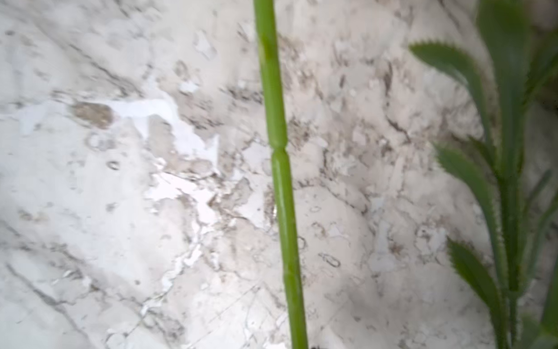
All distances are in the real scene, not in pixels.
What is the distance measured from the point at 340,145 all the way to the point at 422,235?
4.4cm

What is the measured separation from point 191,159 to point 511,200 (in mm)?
112

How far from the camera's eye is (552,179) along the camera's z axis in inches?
3.99

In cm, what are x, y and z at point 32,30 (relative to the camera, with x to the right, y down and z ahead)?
(-9.5, -5.1, 12.7)

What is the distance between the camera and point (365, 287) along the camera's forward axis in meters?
0.115

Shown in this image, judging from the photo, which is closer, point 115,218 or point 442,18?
point 442,18

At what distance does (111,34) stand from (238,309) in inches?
4.41

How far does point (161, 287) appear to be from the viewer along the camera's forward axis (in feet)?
0.423

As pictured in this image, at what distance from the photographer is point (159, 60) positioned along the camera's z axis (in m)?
0.120

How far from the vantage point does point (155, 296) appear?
13.0 centimetres

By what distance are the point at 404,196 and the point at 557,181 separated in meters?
0.052

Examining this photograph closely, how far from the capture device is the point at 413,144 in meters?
0.108

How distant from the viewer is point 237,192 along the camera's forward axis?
0.393 ft

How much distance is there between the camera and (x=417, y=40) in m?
0.105

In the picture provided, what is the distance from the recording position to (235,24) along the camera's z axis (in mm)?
114

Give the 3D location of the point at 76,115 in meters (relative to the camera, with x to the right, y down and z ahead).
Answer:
(-0.080, -0.021, 0.128)

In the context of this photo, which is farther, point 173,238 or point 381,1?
point 173,238

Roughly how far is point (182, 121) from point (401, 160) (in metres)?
0.084

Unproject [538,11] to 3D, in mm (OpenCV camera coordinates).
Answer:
(85, -50, 99)
